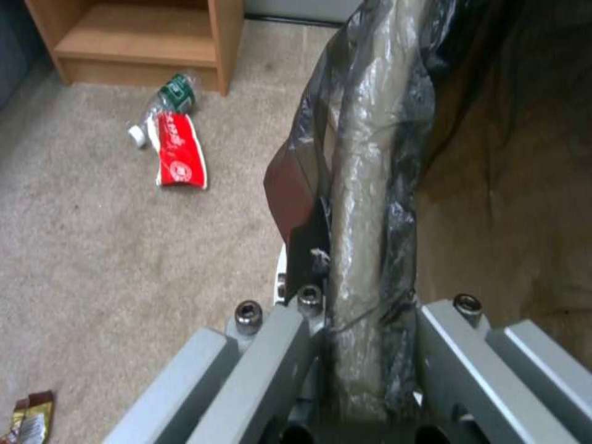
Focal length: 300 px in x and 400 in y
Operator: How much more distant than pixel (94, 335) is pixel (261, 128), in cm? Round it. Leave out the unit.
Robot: 24
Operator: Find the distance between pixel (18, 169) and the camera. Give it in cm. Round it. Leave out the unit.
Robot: 57
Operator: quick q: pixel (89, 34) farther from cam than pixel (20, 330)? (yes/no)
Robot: yes
